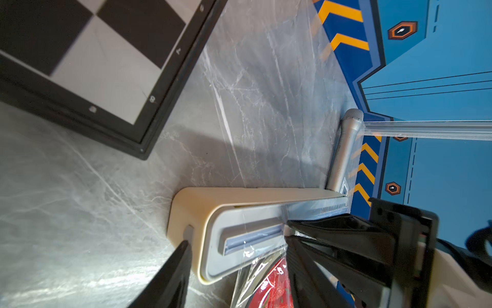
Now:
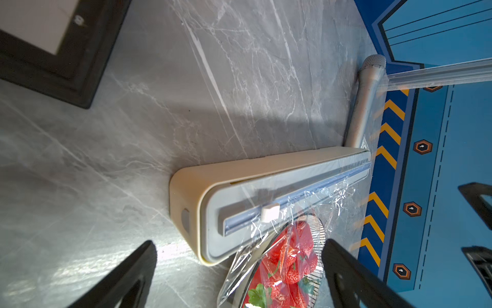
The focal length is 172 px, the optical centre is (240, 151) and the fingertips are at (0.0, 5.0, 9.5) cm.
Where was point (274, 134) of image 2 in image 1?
[271, 173]
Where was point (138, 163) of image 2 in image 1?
[161, 198]
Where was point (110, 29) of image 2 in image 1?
[171, 103]
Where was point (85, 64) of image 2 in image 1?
[151, 130]
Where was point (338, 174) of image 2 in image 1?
[321, 213]
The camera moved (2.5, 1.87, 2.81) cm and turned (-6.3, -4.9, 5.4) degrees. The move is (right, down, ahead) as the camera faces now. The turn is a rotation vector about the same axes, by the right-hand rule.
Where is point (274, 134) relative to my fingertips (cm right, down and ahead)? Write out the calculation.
In image 1: (271, 173)
Lens distortion: small, but non-square pixels can throw off triangulation
Depth ≈ 23.3 cm
Right of the camera ≈ 4.6 cm
Down from the camera ≈ -2.1 cm
From the fingertips = (right, down, depth) − fingertips = (4.6, -2.1, 23.3) − (0.0, 5.0, 9.5) = (4.6, -7.1, 13.8) cm
If I closed now, would that point be between the fingertips? no
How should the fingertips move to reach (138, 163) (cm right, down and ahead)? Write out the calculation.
In image 1: (161, 198)
Lens distortion: small
Corrected for the turn = (161, 198) rotated by (6.3, 4.9, -5.4) degrees = (183, 183)
Disparity in x = 183 − 138 = 45 px
Pixels from centre = 183 − 240 = -57 px
Depth = (focal length × move right − pixels from centre × move ahead) ÷ disparity = (172 × 2.5 − (-57) × 2.81) ÷ 45 = (430 − (-160.17)) ÷ 45 = 590.17 ÷ 45 = 13.1 cm
Right of the camera = (x − centre x) × depth ÷ focal length = (138 − 240) × 13.1 ÷ 172 = -7.8 cm
Down from the camera = (y − centre y) × depth ÷ focal length = (163 − 151) × 13.1 ÷ 172 = 0.9 cm
From the fingertips = (right, down, depth) − fingertips = (-7.8, 0.9, 13.1) − (0.0, 5.0, 9.5) = (-7.8, -4.1, 3.6) cm
If I closed now, would that point be between the fingertips? no
